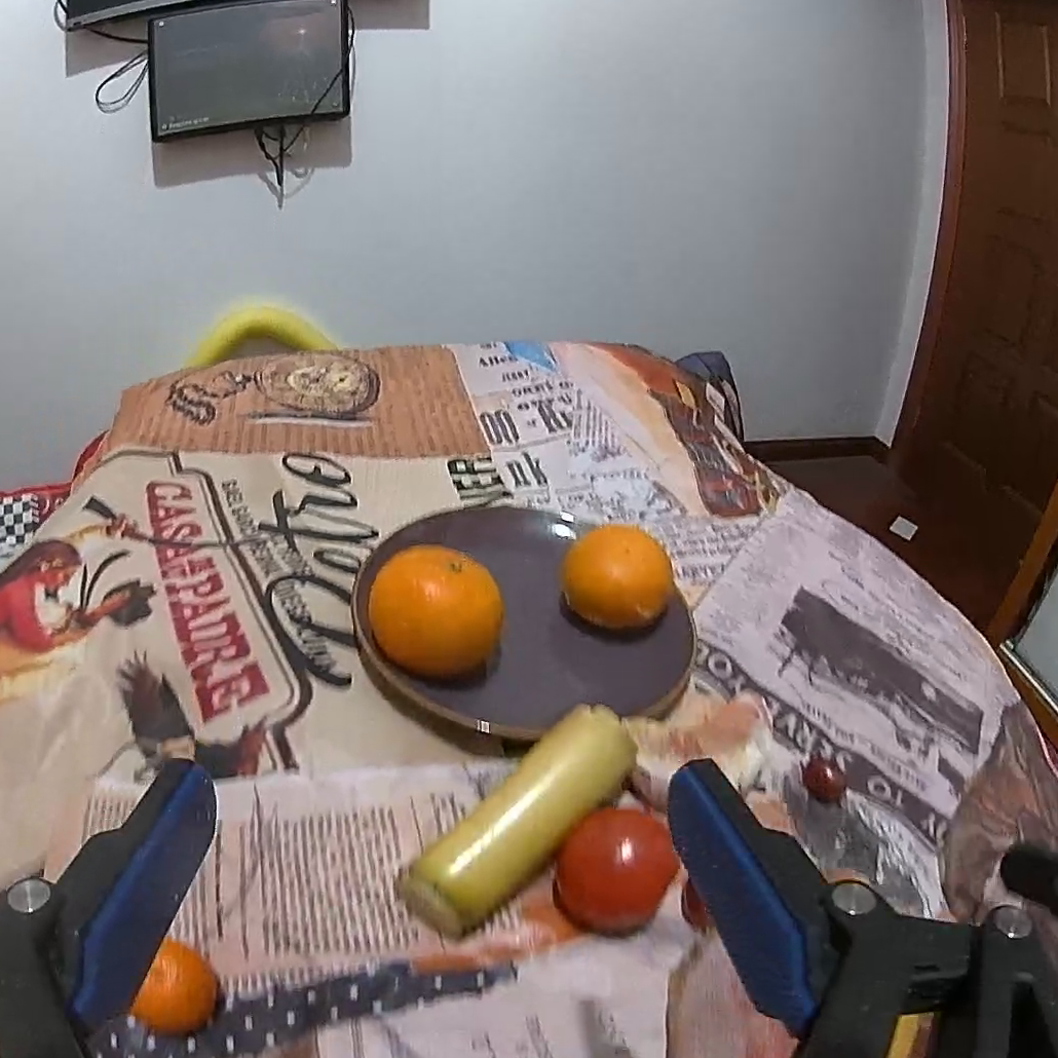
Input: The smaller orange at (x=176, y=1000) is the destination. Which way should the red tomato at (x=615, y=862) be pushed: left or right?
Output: left
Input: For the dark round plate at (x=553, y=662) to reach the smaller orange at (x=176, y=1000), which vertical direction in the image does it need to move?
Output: down
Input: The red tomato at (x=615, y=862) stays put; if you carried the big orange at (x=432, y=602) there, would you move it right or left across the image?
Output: right
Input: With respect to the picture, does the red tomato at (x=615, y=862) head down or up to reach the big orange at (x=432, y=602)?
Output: up
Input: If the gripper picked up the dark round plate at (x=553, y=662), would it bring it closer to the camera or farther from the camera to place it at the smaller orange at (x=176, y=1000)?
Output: closer
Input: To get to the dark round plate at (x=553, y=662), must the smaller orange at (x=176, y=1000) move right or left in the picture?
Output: right
